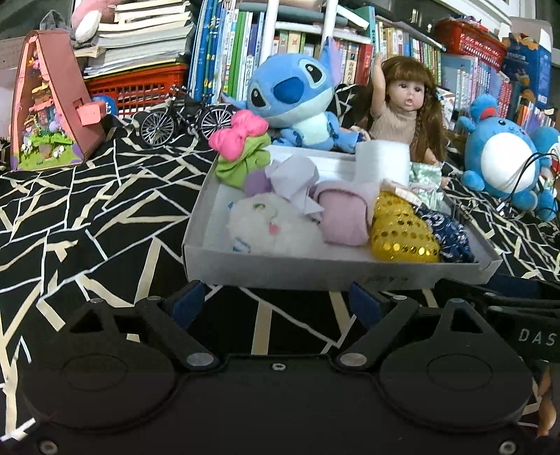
Prompt: From this vantage point, how far off is the white plush near (266, 223)?
Response: The camera is 18.9cm from the white plush near (266, 223).

Prompt: 12cm — is the pink-and-green plush bow near (242, 146) closer than that to the camera?
Response: No.

Prompt: How much is the distance from the model bicycle near (182, 118) to the pink cloth roll near (345, 220)?
Response: I get 35.5cm.

Prompt: What's the 3D distance the pink-and-green plush bow near (242, 146) to the gold sequin pouch near (403, 234)?
Response: 18.2cm or so.

Prompt: depth of the blue Stitch plush near (294, 94)
Response: The depth is 36.4cm.

Prompt: Order the lilac cloth near (294, 174) and the red basket near (137, 87) by distance to the camera: which is closest?
Response: The nearer one is the lilac cloth.

